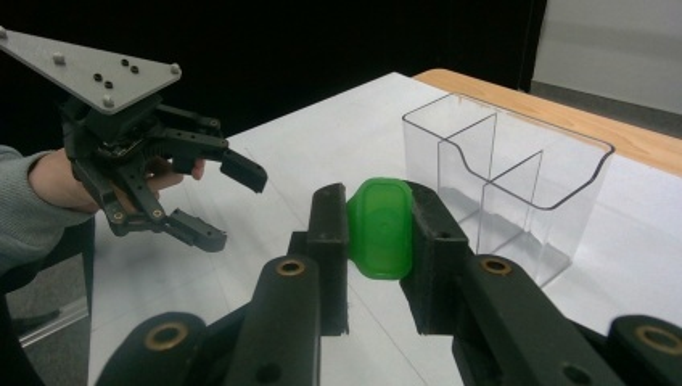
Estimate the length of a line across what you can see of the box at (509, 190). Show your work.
True span ≈ 13.1 cm
Edges: (406, 151), (587, 219)
Span in pixels = √((587 - 406)² + (219 - 151)²) = 193 px
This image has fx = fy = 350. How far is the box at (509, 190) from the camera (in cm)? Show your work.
Depth = focal length × true span / span in pixels = 350 × 13.1 / 193 = 23.8 cm
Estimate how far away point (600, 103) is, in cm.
152.6
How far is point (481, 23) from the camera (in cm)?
125.3
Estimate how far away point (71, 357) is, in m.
1.046
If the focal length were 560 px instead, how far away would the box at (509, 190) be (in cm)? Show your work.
Depth = focal length × true span / span in pixels = 560 × 13.1 / 193 = 38.0 cm
